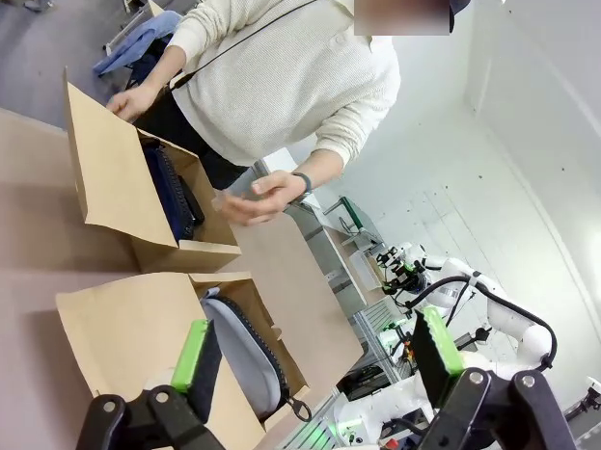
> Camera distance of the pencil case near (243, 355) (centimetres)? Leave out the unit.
50.5
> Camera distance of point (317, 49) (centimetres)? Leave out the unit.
75.1
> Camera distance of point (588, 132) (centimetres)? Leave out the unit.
199.4
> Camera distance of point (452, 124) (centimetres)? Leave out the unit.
335.3
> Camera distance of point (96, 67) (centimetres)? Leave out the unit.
200.0
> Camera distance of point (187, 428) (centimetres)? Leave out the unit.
7.5
